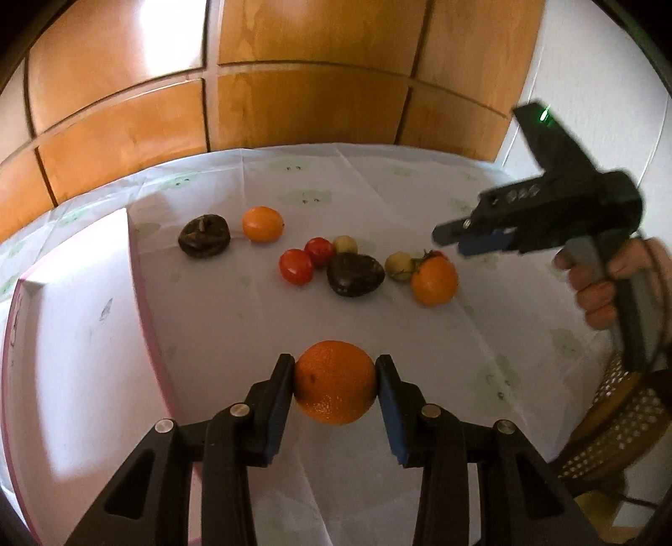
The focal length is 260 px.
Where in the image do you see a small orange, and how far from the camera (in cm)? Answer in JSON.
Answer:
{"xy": [263, 224], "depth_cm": 21.6}

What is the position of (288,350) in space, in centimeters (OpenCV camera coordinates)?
(-3.0, 3.9, 16.7)

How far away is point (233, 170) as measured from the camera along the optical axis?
0.320m

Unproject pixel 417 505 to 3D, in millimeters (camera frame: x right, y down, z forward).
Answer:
(50, 127, 109)

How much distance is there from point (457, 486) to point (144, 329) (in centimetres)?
17.3

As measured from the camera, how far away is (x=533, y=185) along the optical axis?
0.349 feet

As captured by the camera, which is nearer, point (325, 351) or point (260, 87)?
point (325, 351)

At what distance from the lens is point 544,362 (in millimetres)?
186

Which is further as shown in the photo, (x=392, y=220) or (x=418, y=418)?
(x=392, y=220)

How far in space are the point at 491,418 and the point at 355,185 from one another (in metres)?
0.312

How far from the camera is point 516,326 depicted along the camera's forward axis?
8.27 inches

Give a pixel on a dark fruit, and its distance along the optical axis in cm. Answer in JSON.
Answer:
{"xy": [205, 240], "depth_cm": 19.8}

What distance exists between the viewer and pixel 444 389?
0.162 m

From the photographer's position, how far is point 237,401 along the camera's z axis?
13.9cm

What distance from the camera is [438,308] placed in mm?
211

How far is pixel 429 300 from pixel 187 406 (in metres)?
0.192

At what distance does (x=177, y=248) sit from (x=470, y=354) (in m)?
0.277

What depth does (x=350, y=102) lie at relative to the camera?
1.257ft
